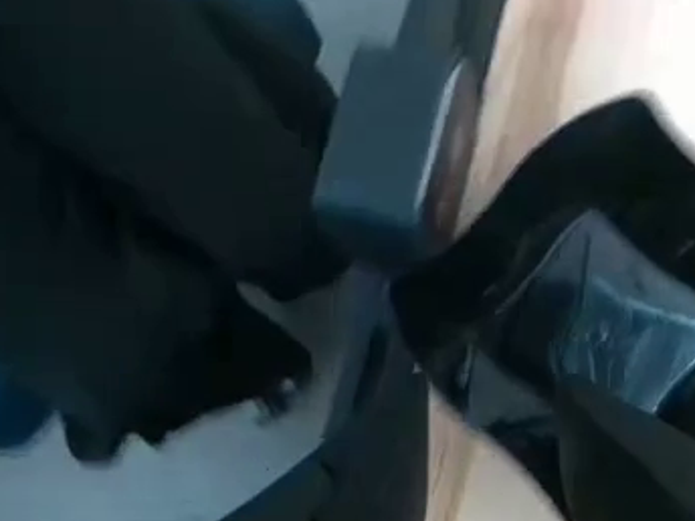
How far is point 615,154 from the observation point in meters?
0.159

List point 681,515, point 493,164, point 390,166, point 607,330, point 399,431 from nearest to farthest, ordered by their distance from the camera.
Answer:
point 681,515 → point 399,431 → point 390,166 → point 607,330 → point 493,164

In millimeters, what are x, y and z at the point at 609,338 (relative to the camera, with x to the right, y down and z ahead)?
(69, 20, 164)

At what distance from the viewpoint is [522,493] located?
171 millimetres

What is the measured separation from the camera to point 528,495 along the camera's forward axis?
0.559 feet

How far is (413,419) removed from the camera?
3.41 inches

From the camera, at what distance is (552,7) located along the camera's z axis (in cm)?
20.1

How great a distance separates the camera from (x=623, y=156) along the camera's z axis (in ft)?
0.523

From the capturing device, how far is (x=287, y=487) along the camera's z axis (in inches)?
2.69

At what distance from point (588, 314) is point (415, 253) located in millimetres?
52

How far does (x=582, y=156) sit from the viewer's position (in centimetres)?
16.1

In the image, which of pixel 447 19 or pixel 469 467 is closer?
pixel 469 467

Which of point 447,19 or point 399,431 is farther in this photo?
point 447,19

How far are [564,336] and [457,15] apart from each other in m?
0.107

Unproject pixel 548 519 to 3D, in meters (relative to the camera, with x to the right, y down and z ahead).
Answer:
(0.054, 0.070, 0.167)

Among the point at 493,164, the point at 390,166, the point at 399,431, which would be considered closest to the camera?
the point at 399,431

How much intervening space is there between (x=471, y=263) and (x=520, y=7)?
3.61 inches

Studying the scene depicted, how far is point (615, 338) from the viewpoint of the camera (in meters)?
0.163

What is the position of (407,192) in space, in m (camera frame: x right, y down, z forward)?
(0.013, -0.014, 0.142)

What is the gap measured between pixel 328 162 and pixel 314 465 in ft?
0.289

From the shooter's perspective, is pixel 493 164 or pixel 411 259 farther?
pixel 493 164

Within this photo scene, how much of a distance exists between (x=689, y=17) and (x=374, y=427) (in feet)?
0.573

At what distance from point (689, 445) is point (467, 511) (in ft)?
0.363
